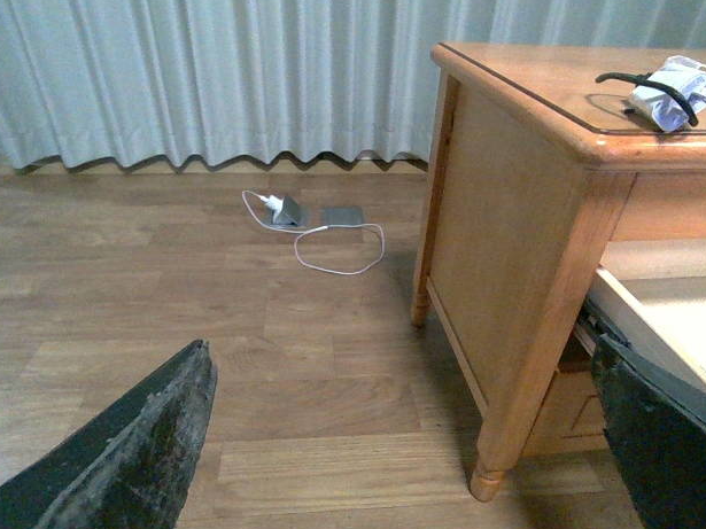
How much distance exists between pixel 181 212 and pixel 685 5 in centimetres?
162.7

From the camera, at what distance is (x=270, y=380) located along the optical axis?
2.672 ft

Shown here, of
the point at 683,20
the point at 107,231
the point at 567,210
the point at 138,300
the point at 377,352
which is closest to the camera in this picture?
the point at 567,210

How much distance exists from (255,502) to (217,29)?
1272 mm

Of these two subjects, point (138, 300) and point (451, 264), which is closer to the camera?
point (451, 264)

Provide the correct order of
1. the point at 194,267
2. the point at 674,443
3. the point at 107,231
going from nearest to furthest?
the point at 674,443
the point at 194,267
the point at 107,231

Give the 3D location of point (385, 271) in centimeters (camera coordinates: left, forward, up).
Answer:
(-7.8, 111.6, -1.7)

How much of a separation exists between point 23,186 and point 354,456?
1.417m

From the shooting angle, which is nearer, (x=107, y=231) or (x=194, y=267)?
(x=194, y=267)

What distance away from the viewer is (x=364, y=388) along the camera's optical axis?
803 millimetres

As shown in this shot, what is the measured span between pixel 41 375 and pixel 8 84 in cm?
103.5

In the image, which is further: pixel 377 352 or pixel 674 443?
pixel 377 352

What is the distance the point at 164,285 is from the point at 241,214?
0.383 m

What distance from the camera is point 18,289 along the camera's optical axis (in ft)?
3.291

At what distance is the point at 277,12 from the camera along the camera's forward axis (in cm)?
133.8

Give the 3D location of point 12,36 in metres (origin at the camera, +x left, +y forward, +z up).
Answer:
(0.961, 1.284, 0.644)

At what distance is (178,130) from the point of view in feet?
4.953

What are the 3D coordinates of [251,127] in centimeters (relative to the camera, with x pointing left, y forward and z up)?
(34.0, 154.2, 46.0)

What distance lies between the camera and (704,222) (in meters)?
0.379

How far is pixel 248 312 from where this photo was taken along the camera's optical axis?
38.11 inches

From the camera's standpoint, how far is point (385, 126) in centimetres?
159.5

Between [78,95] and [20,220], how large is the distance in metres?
0.429

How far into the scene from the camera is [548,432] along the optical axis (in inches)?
20.89
